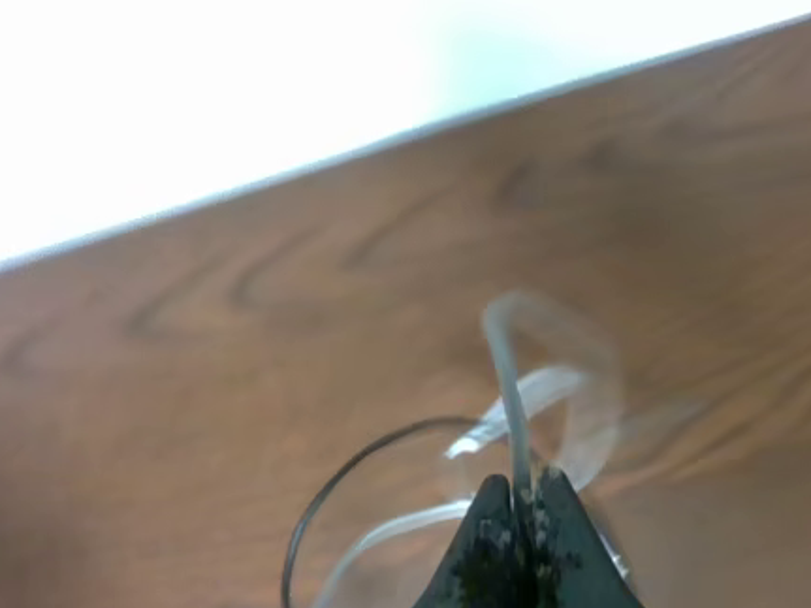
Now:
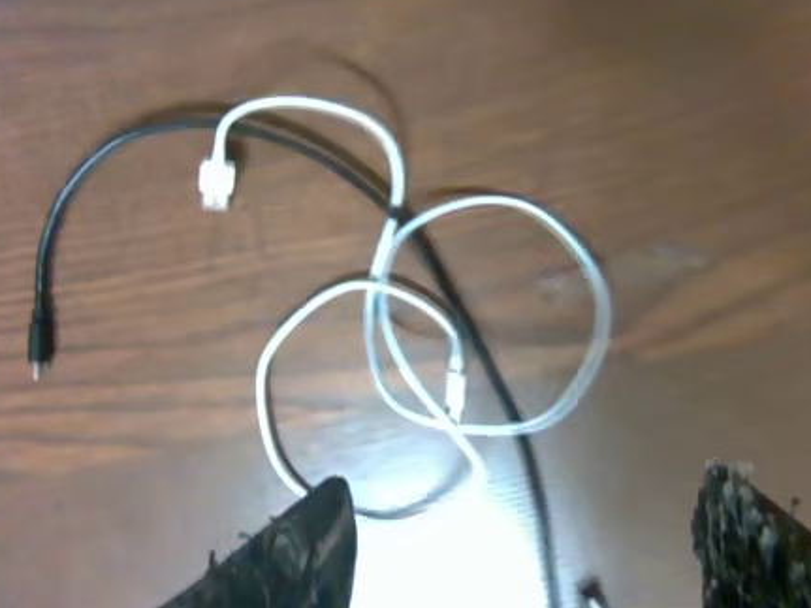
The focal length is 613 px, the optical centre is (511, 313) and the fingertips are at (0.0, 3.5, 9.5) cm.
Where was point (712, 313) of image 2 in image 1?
[714, 442]
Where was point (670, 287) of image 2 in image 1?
[682, 427]
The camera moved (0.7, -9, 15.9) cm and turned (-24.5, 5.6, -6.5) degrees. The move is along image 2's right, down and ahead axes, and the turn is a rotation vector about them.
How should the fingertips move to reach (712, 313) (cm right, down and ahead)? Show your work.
In image 1: (714, 442)
Lens distortion: small
With the camera's turn undone = (714, 442) rotated by (24.5, -5.6, 6.5) degrees = (648, 195)
Parallax in y = 195 - 313 = -118 px
Pixels from centre = 195 - 313 = -118 px
Depth = (focal length × move down - pixels from centre × move ahead) / parallax = (613 × (-9) - (-118) × 15.9) / (-118) = (-5517 - (-1876.2)) / (-118) = -3640.8 / (-118) = 30.9 cm
Right of the camera = (x - centre x) × depth / focal length = (712 - 511) × 30.9 / 613 = 10.1 cm
Down from the camera = (y - centre y) × depth / focal length = (313 - 313) × 30.9 / 613 = 0.0 cm
Offset = (right, down, depth) - fingertips = (10.1, 0.0, 30.9) - (0.0, 3.5, 9.5) = (10.1, -3.5, 21.4) cm
Would closing now pinch that exact spot? no
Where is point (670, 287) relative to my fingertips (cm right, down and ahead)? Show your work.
In image 1: (682, 427)
Lens distortion: small
With the camera's turn undone = (682, 427) rotated by (24.5, -5.6, 6.5) degrees = (620, 177)
Parallax in y = 177 - 287 = -110 px
Pixels from centre = 177 - 313 = -136 px
Depth = (focal length × move down - pixels from centre × move ahead) / parallax = (613 × (-9) - (-136) × 15.9) / (-110) = (-5517 - (-2162.4)) / (-110) = -3354.6 / (-110) = 30.5 cm
Right of the camera = (x - centre x) × depth / focal length = (670 - 511) × 30.5 / 613 = 7.9 cm
Down from the camera = (y - centre y) × depth / focal length = (287 - 313) × 30.5 / 613 = -1.3 cm
Offset = (right, down, depth) - fingertips = (7.9, -1.3, 30.5) - (0.0, 3.5, 9.5) = (7.9, -4.8, 21.0) cm
Would closing now pinch that exact spot? no
